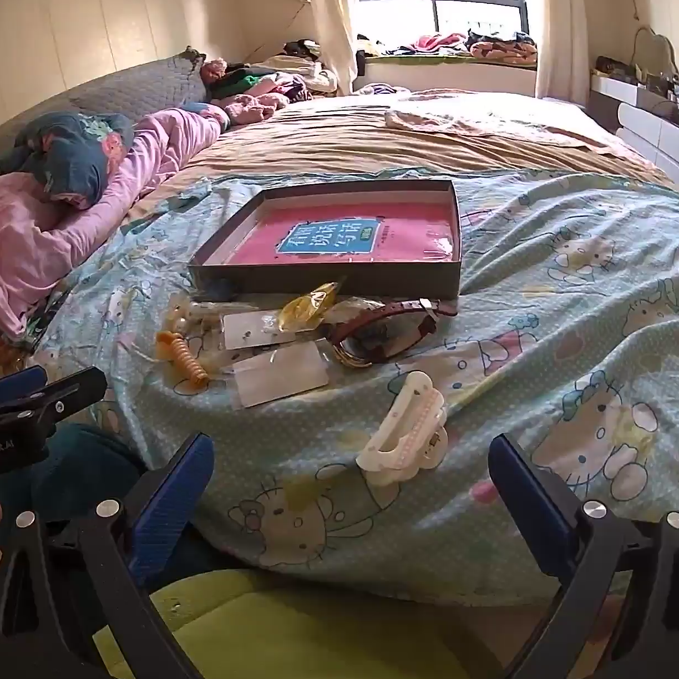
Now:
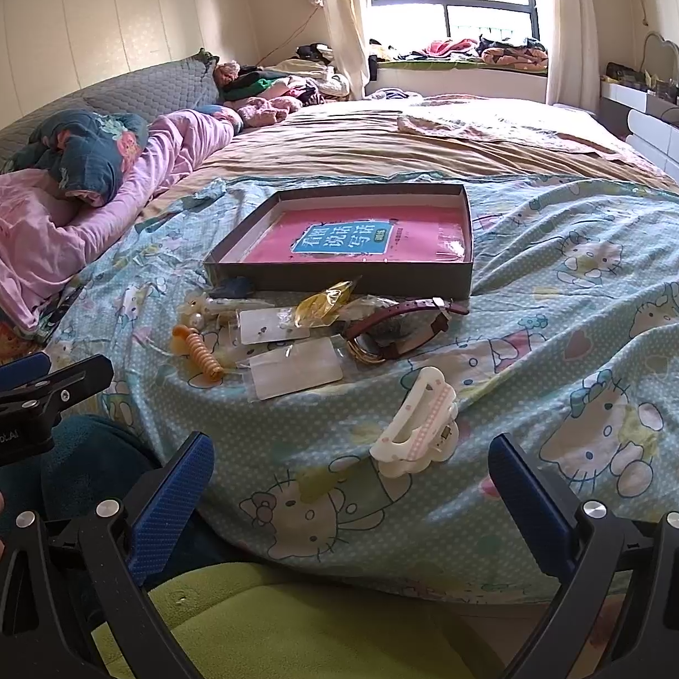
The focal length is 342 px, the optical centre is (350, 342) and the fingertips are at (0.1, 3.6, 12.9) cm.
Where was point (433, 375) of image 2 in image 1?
[420, 381]
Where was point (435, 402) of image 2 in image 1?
[423, 408]
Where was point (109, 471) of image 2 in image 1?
[93, 483]
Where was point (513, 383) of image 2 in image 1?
[504, 386]
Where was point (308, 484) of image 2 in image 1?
[295, 492]
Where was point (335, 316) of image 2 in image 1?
[320, 319]
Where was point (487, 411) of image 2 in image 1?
[477, 416]
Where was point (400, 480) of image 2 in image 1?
[388, 488]
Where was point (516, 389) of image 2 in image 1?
[507, 392]
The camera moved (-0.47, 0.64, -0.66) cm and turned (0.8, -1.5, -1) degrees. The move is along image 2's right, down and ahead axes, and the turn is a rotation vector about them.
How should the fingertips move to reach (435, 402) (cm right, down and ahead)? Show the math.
Match in image 1: (423, 408)
Lens distortion: small
Without the rotation = (423, 408) rotated by (-0.8, 1.5, 1) degrees = (431, 415)
Disparity in y = 415 - 402 = 13 px
Pixels from centre = 415 - 342 = 73 px
Depth = (focal length * move down - pixels from centre * move ahead) / disparity = (342 * 0.64 - 73 * (-0.66)) / 13 = (218.88 - (-48.18)) / 13 = 267.06 / 13 = 20.5 cm
Right of the camera ~ 5.3 cm
Down from the camera ~ 3.7 cm
From the fingertips = (right, down, depth) - fingertips = (5.3, 3.7, 20.5) - (0.1, 3.6, 12.9) = (5.2, 0.1, 7.6) cm
Between the fingers? no
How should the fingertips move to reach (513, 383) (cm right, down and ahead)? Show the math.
Match in image 1: (504, 386)
Lens distortion: too large to triangulate
Depth ~ 23.0 cm
Right of the camera ~ 12.0 cm
Down from the camera ~ 3.0 cm
From the fingertips = (right, down, depth) - fingertips = (12.0, 3.0, 23.0) - (0.1, 3.6, 12.9) = (11.9, -0.6, 10.1) cm
Between the fingers? no
